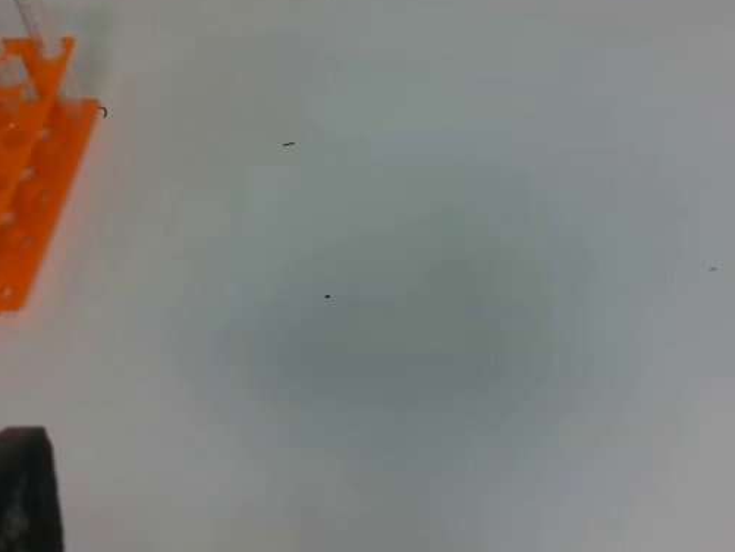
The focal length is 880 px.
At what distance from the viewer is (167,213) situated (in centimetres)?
51.7

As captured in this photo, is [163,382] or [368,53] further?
[368,53]

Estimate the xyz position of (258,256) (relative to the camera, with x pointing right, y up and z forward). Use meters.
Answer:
(-0.060, 0.011, 0.491)

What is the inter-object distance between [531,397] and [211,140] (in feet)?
0.87

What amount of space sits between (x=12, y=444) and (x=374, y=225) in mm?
398

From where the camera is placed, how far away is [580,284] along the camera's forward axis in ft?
1.53

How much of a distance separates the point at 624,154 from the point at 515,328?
5.85 inches

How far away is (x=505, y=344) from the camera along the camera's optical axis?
0.44m

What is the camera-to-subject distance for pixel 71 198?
528 millimetres

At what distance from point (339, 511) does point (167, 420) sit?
0.10m

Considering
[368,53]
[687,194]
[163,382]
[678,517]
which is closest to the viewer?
[678,517]

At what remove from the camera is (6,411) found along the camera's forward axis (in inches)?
17.08

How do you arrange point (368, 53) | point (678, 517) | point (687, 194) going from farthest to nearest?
point (368, 53), point (687, 194), point (678, 517)

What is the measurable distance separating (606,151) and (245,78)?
0.24 m

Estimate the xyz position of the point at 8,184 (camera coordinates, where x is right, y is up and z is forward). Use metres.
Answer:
(-0.186, 0.047, 0.460)

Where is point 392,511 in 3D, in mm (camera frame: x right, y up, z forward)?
(11, -103, 389)

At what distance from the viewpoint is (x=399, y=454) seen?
0.41 m

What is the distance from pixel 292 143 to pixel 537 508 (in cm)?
27.5

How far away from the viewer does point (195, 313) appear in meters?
0.47

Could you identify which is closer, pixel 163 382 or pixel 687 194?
pixel 163 382

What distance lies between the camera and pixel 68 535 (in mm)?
391

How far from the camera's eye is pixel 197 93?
0.59m

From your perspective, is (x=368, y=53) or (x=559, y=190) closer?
(x=559, y=190)
